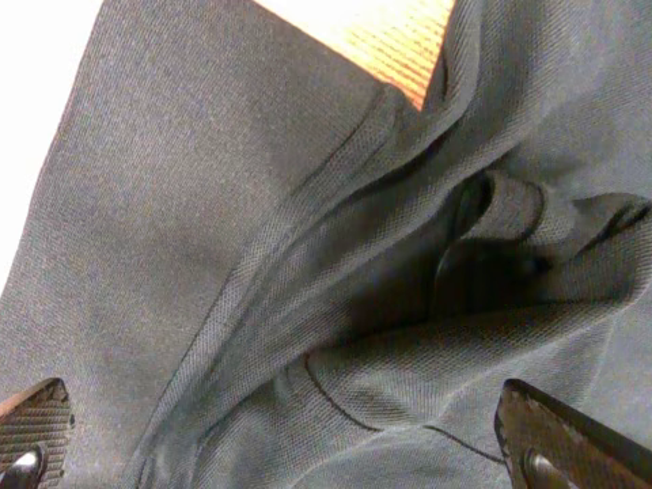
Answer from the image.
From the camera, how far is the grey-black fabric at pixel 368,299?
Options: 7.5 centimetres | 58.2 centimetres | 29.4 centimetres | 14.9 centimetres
14.9 centimetres
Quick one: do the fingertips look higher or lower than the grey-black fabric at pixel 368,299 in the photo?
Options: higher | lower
lower
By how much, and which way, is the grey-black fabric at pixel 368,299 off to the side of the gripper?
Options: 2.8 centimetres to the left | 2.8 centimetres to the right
2.8 centimetres to the right
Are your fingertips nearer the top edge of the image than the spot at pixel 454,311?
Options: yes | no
no
